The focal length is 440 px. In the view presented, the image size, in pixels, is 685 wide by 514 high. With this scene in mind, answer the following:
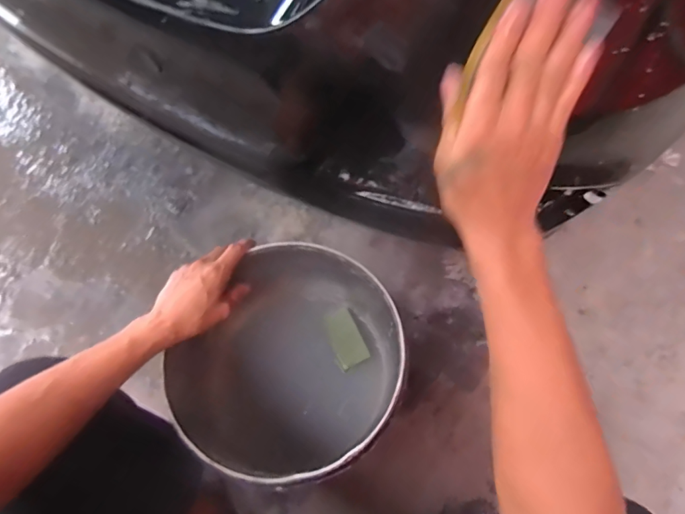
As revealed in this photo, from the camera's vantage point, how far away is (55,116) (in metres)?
1.157

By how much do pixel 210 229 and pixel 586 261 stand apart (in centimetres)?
87.0

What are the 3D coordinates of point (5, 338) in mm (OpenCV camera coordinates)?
(-675, 165, 961)

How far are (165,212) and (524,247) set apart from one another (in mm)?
908

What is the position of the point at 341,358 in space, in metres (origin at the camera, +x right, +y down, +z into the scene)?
(0.000, 0.166, 0.728)

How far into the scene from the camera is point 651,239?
3.336 feet

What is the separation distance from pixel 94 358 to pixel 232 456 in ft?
0.855

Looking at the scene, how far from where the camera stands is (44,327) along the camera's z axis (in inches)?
38.10

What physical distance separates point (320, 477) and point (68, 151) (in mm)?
1003

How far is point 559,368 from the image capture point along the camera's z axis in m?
0.320

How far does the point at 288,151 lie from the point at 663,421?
90.1 centimetres

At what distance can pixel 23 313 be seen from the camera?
0.976m

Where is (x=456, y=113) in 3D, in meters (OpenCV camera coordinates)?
(0.087, -0.109, 0.332)

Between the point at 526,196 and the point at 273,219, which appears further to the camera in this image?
the point at 273,219

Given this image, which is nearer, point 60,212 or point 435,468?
point 435,468

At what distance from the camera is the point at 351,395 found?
2.324ft

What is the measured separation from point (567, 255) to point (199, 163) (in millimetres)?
906

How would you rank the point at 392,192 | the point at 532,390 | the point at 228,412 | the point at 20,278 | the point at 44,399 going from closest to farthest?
the point at 532,390 < the point at 44,399 < the point at 392,192 < the point at 228,412 < the point at 20,278

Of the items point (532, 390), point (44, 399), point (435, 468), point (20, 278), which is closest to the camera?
point (532, 390)

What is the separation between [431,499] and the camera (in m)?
0.803

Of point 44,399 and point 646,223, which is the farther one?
point 646,223

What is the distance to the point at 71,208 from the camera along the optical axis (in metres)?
1.058

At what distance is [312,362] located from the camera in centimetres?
72.8
